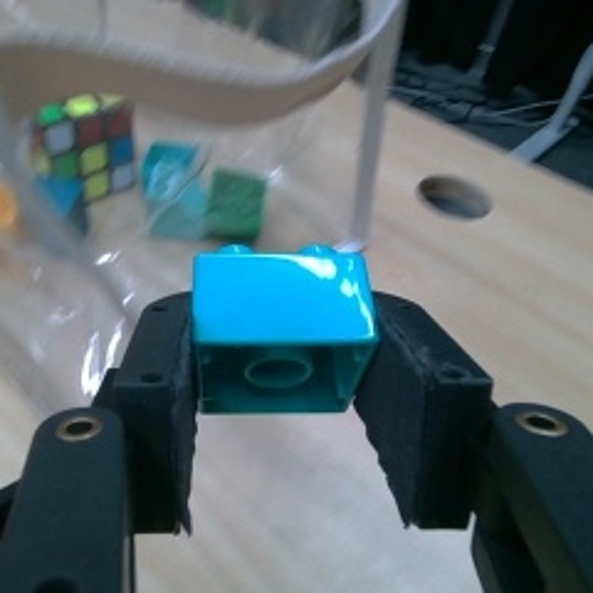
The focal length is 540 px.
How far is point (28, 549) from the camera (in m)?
0.048
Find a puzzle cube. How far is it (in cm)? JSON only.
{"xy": [85, 147], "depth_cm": 29.9}
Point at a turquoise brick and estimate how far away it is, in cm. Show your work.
Pixel: (280, 324)
Edge pixels: (194, 332), (377, 327)
Size in the image = sqrt((377 - 194)^2 + (332 - 327)^2) = 183 px
True size: about 2.8 cm
Depth = focal length * true size / size in the image = 540 * 2.8 / 183 = 8.3 cm
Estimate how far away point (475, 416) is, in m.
0.069
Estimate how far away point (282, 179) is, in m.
0.361
